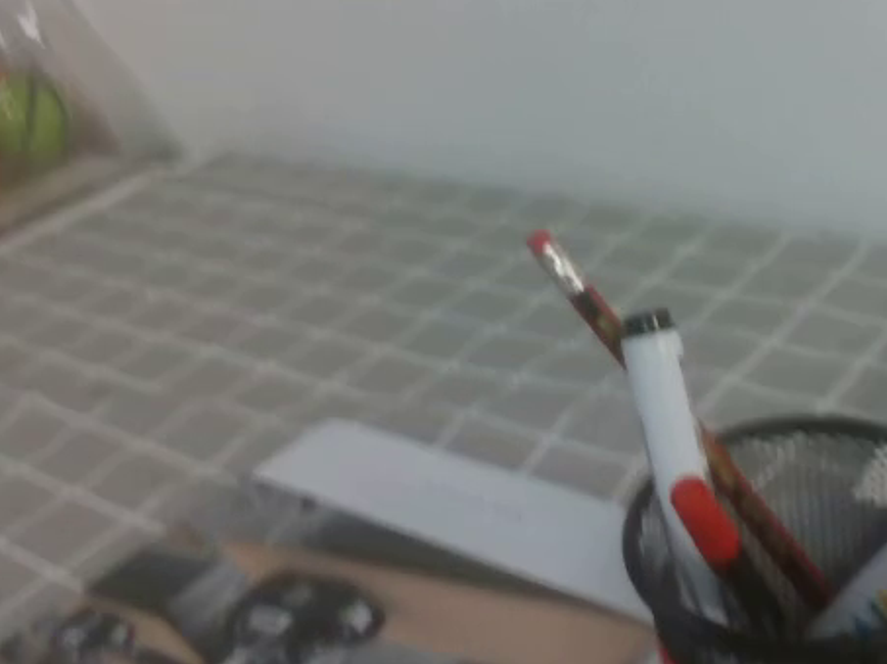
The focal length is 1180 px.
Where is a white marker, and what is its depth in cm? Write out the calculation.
Location: (653, 343)
Edge pixels: (652, 472), (706, 461)
Apparent size = √((706 − 652)² + (472 − 461)²) = 55 px
Actual size ≈ 1.4 cm
Depth = focal length × actual size / apparent size = 1180 × 1.4 / 55 = 30.0 cm
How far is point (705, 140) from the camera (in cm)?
69.5
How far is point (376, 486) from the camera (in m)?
0.495
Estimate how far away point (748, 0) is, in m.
0.637
